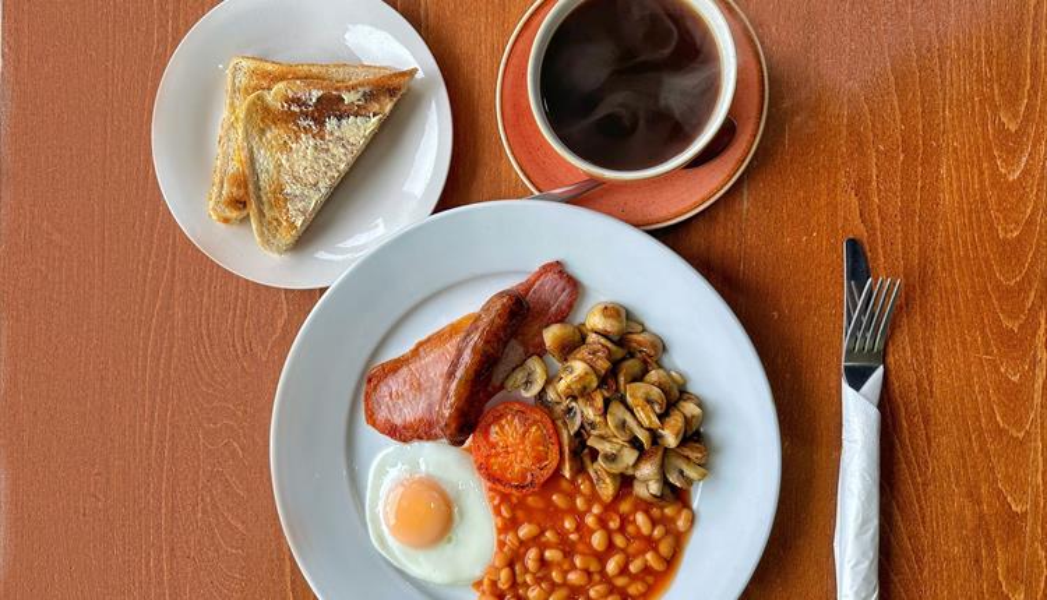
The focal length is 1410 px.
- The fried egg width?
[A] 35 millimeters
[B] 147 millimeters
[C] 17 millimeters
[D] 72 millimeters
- D
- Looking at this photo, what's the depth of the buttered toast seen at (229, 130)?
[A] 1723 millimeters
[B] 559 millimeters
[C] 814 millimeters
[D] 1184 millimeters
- C
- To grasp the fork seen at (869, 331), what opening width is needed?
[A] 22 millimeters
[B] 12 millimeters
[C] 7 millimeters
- A
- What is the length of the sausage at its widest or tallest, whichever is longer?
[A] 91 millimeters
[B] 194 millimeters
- A
